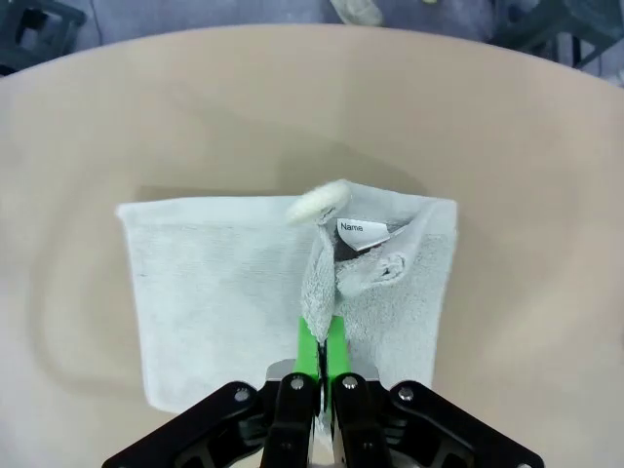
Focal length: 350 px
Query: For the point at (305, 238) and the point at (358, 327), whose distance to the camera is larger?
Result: point at (305, 238)
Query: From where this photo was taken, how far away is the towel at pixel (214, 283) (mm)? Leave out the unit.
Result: 241
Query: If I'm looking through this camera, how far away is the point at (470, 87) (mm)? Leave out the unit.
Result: 213
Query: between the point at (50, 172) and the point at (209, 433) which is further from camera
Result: point at (50, 172)
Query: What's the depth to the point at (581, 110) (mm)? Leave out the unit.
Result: 209
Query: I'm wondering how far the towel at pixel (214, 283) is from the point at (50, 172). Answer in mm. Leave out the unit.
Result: 178
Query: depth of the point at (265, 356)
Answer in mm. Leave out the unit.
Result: 251
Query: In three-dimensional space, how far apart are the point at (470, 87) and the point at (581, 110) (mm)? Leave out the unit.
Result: 104
